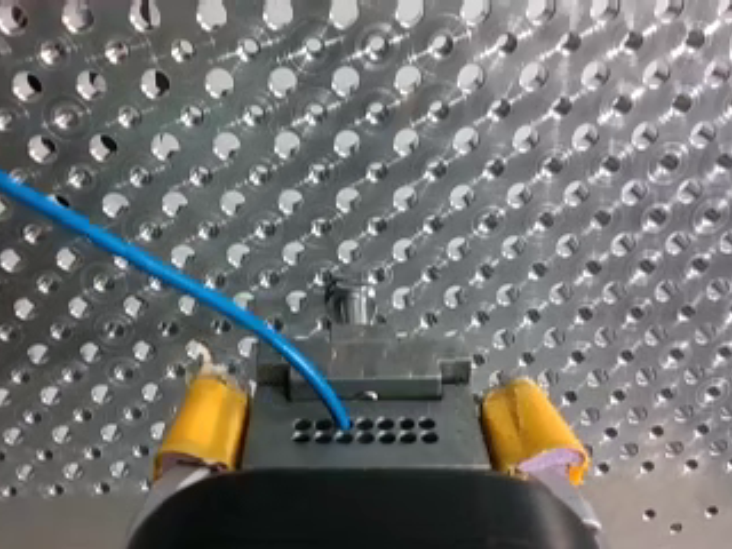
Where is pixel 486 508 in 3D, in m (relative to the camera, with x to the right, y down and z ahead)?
(0.014, 0.026, 0.077)

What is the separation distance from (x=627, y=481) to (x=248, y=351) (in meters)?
0.181

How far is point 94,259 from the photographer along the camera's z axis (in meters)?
0.247

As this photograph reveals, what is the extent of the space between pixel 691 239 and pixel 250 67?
0.168 m

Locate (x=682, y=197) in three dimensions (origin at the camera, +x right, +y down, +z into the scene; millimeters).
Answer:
(112, -27, 248)

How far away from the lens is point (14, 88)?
218 millimetres

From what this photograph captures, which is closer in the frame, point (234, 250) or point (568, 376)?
point (234, 250)

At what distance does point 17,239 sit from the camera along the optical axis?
242 mm

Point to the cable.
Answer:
[99, 241]

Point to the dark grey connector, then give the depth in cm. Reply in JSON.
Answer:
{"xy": [362, 431], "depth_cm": 12.0}

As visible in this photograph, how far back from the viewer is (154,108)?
0.733 ft

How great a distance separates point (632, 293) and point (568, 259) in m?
0.031

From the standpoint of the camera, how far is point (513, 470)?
112 mm

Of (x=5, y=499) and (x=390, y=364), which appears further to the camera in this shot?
(x=5, y=499)

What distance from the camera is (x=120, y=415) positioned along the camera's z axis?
0.280m

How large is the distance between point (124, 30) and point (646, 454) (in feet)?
0.872

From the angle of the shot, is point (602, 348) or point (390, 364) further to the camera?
point (602, 348)

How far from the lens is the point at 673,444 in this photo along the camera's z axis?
1.006 feet

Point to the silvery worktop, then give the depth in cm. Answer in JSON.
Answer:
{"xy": [577, 172], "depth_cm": 24.1}

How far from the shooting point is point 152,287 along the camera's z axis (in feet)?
0.831
